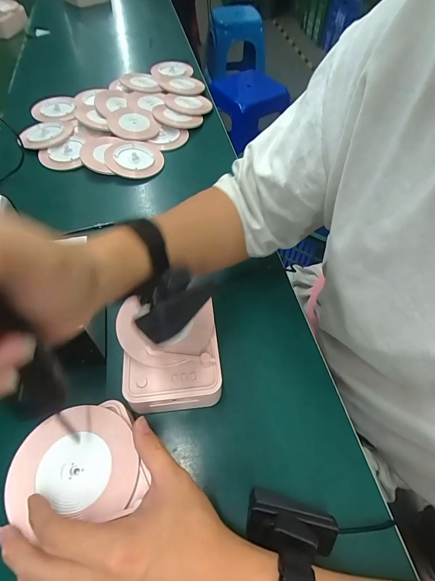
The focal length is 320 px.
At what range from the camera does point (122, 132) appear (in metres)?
0.60

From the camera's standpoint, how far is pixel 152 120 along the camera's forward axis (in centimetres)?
61.1

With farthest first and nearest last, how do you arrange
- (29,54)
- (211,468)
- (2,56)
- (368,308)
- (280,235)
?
(2,56) > (29,54) > (280,235) > (211,468) > (368,308)

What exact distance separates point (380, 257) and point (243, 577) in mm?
245

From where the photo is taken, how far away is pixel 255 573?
0.22m

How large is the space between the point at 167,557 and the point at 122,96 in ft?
2.46

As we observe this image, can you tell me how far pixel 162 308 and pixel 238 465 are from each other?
0.20 metres

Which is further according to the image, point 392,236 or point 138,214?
point 138,214

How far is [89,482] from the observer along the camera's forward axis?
0.26 metres

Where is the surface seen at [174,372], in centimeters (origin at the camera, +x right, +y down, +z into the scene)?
(-4.3, 8.2, 31.9)

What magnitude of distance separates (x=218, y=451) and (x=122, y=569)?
136mm

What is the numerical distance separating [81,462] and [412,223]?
12.32 inches

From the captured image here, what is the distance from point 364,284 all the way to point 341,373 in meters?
0.15

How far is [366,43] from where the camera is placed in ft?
0.67

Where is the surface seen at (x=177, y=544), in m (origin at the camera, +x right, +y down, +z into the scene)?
(-0.027, 0.173, 0.216)

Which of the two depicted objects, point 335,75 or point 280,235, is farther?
point 280,235

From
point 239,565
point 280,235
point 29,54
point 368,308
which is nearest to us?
point 239,565

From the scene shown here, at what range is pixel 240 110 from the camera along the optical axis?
4.150ft

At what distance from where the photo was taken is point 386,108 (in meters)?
0.20

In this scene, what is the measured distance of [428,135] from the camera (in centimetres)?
18.8

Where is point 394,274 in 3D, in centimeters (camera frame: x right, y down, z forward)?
(13.0, -1.2, 23.3)

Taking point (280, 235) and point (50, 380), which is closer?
point (50, 380)

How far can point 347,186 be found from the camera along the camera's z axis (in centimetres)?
24.1
